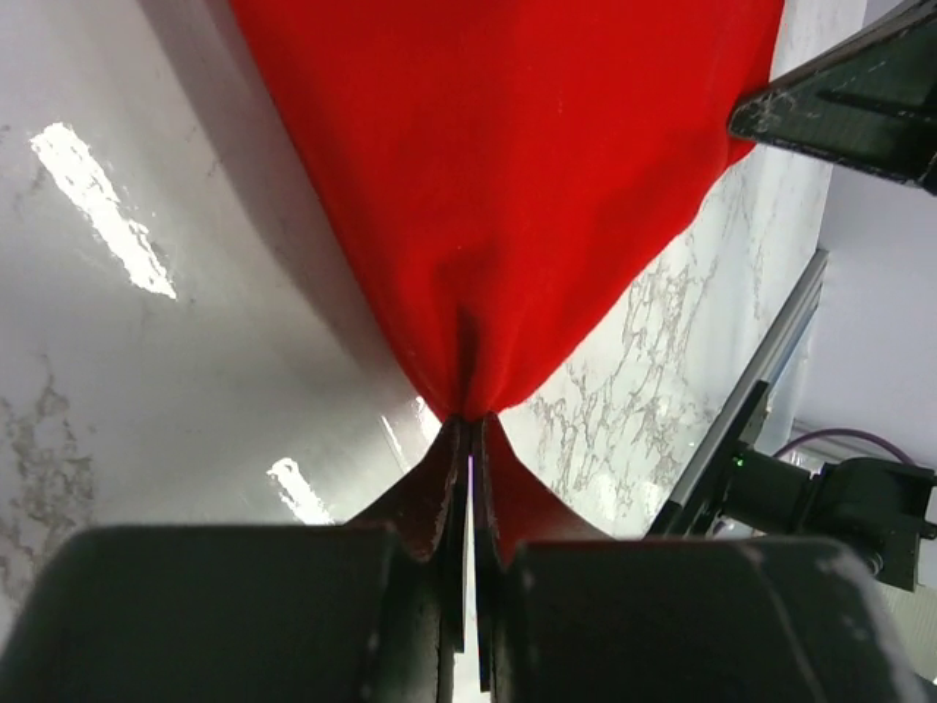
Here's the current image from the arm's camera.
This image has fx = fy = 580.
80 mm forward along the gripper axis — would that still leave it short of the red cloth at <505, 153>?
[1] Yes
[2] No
[2] No
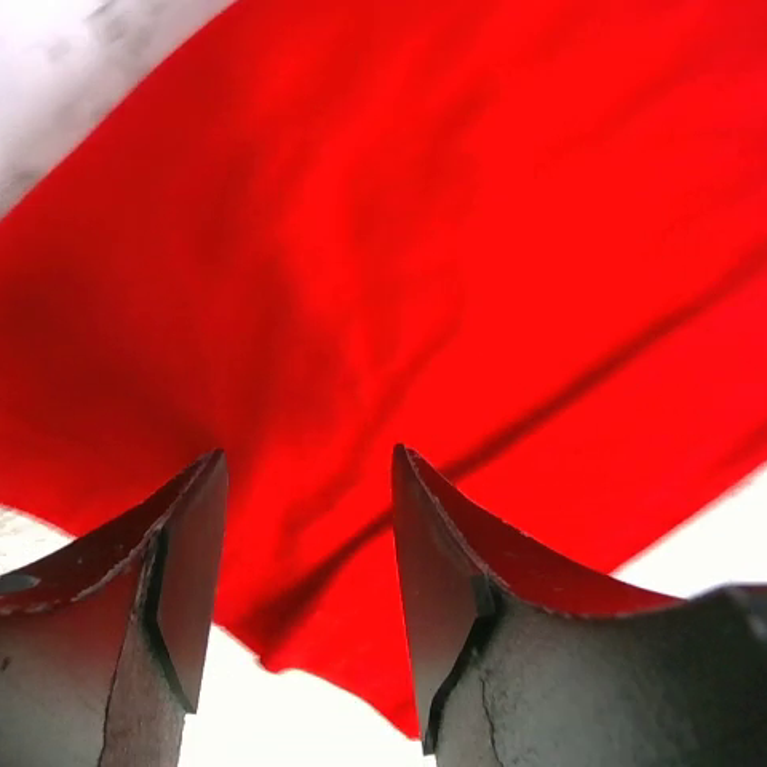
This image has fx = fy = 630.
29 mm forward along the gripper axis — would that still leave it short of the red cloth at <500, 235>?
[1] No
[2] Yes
[2] Yes
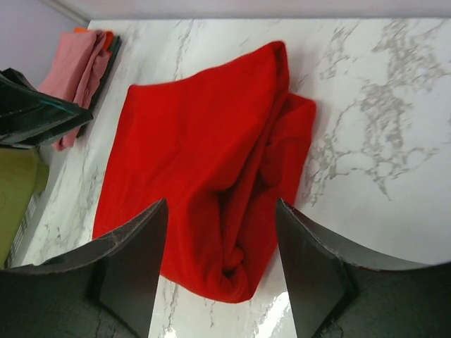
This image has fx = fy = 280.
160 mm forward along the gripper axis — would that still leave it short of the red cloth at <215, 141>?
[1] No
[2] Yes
[1] No
